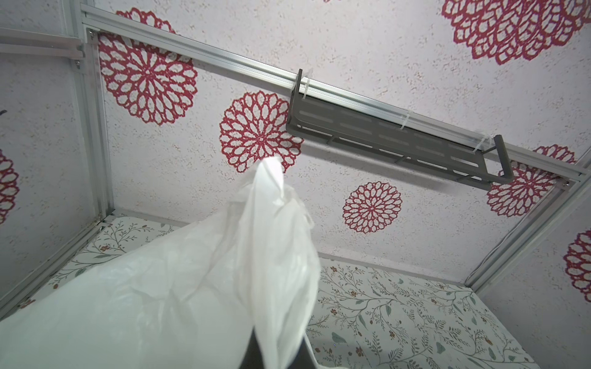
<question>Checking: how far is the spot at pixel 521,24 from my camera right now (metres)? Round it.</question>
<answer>0.41 metres</answer>
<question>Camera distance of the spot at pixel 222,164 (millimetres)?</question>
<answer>544 millimetres</answer>
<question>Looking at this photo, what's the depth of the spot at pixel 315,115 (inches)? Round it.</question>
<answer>17 inches</answer>
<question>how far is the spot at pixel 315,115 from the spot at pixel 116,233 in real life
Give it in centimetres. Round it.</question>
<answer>54 centimetres</answer>
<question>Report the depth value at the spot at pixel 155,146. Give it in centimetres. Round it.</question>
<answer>52 centimetres</answer>
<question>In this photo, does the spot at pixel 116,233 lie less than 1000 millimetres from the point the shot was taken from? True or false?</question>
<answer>true</answer>
